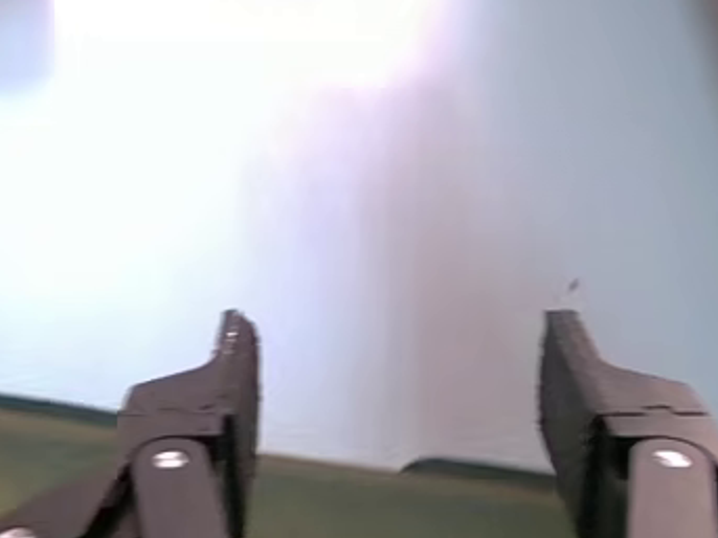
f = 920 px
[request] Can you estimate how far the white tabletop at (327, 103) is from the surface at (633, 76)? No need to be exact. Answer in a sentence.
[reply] The estimated distance from the white tabletop at (327, 103) to the surface at (633, 76) is 207 millimeters.
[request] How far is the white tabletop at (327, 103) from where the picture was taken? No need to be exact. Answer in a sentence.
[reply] The distance from the camera to the white tabletop at (327, 103) is 523 millimeters.
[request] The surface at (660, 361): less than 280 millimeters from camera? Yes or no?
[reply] no
